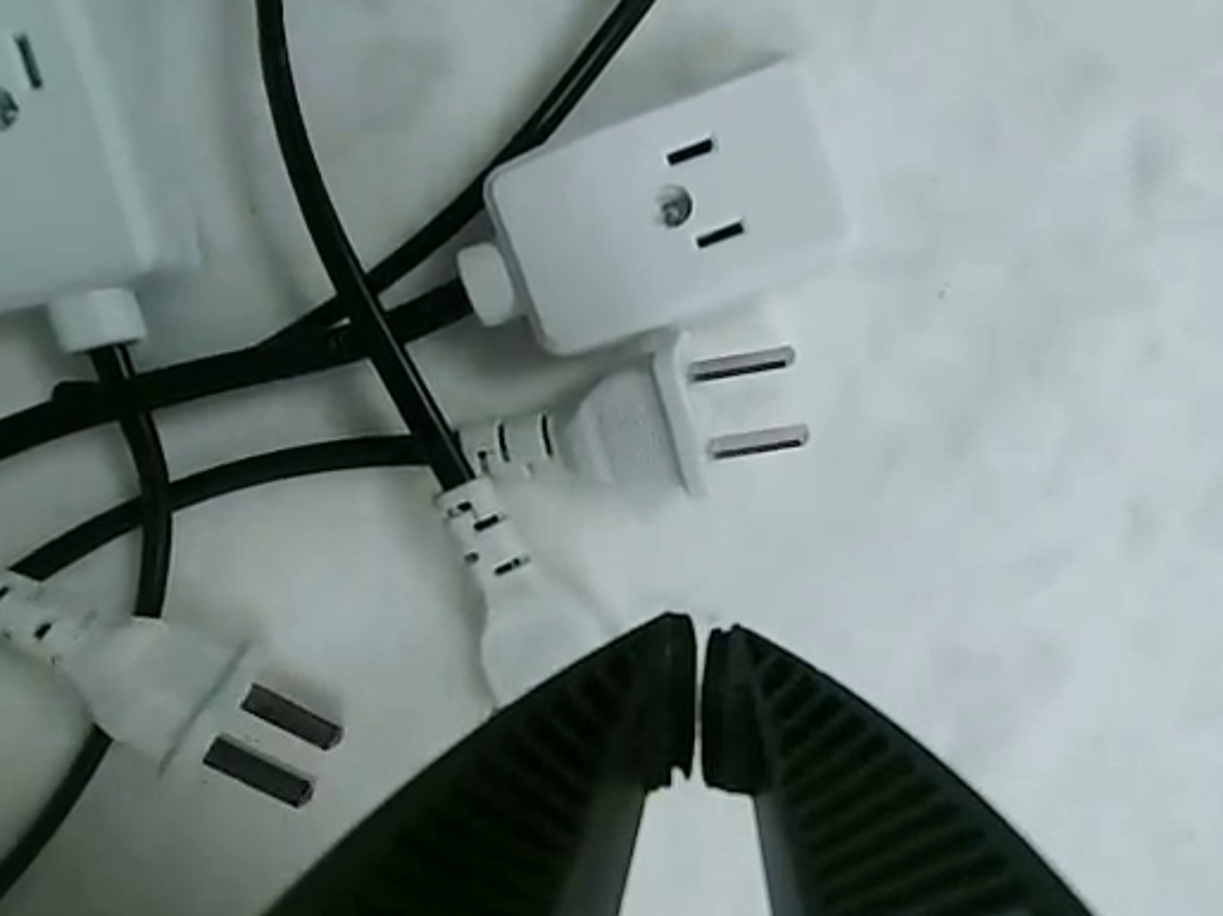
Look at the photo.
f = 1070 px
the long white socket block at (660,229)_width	3 cm
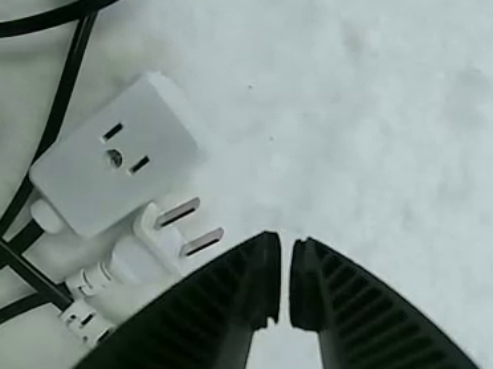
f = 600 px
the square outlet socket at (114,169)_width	3 cm
